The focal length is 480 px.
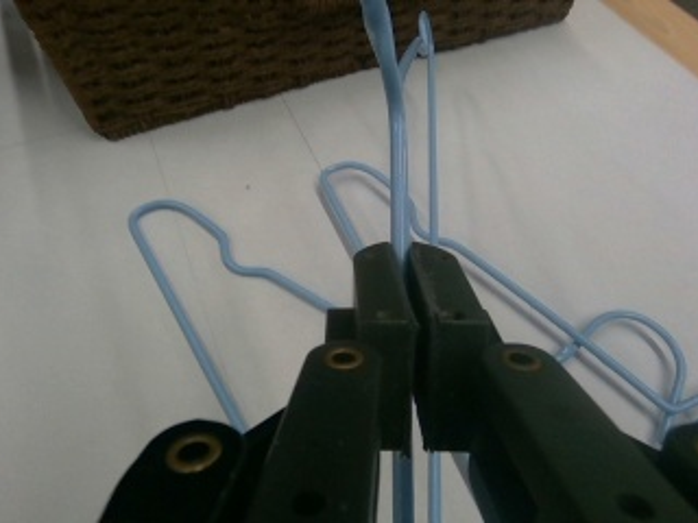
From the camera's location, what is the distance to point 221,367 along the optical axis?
0.758ft

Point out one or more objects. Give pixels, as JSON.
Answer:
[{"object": "blue wire hanger", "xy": [398, 164]}]

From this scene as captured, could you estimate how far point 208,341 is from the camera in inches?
9.36

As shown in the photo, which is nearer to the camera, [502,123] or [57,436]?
[57,436]

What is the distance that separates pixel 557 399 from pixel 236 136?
0.936 feet

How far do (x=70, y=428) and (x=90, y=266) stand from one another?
0.281 ft

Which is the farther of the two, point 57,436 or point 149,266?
point 149,266

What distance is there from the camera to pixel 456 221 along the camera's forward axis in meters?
0.278

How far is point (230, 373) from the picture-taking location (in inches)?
9.03

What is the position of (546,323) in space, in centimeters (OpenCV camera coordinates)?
(10.3, 3.2, 24.6)

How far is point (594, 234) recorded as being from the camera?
0.275 meters

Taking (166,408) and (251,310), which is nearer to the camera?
(166,408)

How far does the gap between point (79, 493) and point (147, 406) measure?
42 mm

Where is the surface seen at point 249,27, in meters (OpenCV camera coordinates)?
(-0.059, -0.141, 0.284)

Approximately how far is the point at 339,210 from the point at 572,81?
0.210 metres

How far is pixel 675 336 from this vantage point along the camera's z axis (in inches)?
9.55

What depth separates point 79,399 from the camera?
222 millimetres

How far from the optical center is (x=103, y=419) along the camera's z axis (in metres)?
0.217
